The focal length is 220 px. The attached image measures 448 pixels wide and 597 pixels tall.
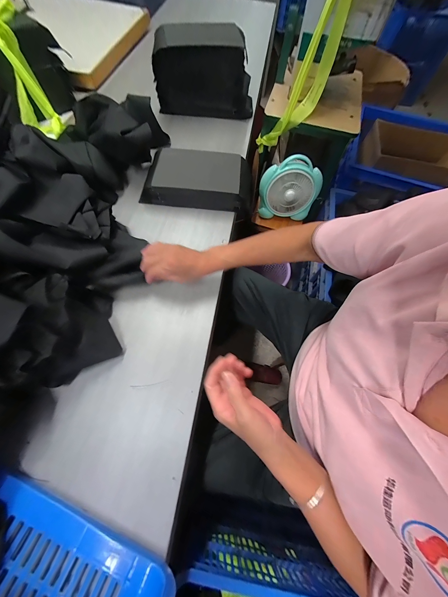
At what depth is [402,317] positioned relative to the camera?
0.717 feet

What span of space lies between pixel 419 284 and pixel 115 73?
1.077 metres

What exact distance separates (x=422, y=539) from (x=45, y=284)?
534 millimetres

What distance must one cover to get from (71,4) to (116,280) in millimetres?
1345

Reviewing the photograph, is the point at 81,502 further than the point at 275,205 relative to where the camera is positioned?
No

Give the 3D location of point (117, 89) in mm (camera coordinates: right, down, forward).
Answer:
(-368, -719, 754)

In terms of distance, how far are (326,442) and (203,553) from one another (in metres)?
0.467

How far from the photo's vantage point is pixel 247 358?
3.813ft

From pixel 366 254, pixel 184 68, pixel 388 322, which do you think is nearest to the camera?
pixel 388 322

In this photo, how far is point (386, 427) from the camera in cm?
22.2

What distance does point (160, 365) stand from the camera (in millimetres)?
427

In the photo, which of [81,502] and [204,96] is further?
[204,96]

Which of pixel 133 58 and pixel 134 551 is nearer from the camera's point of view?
pixel 134 551

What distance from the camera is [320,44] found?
67.0cm

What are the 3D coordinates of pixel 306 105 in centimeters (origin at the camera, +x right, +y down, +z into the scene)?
(28.0, -65.8, 74.8)

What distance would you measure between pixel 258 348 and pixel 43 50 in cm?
131.7

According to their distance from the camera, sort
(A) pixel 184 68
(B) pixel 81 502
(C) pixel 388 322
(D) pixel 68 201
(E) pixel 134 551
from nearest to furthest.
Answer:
(C) pixel 388 322 < (E) pixel 134 551 < (B) pixel 81 502 < (D) pixel 68 201 < (A) pixel 184 68

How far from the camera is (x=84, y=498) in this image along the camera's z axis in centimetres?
34.7

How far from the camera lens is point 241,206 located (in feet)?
1.866

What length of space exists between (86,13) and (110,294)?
4.430ft

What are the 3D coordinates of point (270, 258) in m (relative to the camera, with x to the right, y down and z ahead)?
(0.094, -0.081, 0.444)

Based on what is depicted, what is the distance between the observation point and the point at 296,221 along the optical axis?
38.19 inches

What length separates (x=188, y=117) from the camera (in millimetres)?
736
